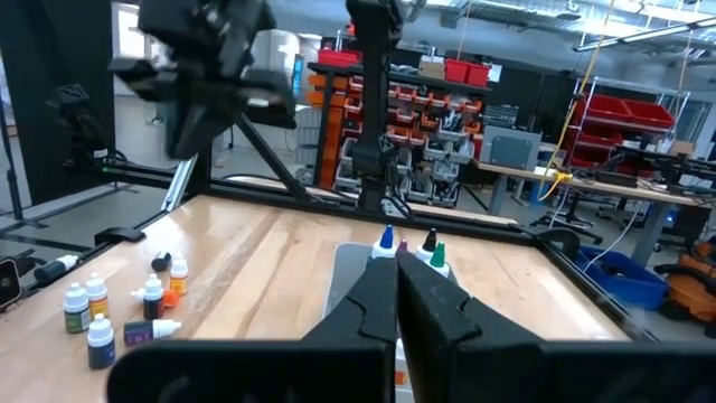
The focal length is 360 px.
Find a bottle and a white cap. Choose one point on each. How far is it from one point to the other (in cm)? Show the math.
Bottle: pixel (78, 318), depth ~ 33.8 cm
White cap: pixel (101, 336), depth ~ 30.0 cm
Offset in the image plane ~ 4.9 cm
Depth offset = 33.8 - 30.0 = 3.8 cm
Straight-line distance = sqrt(offset in the image plane**2 + depth offset**2) = sqrt(4.9**2 + 3.8**2) = 6.2 cm
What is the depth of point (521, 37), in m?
4.262
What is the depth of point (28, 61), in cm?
184.9
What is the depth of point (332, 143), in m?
2.532
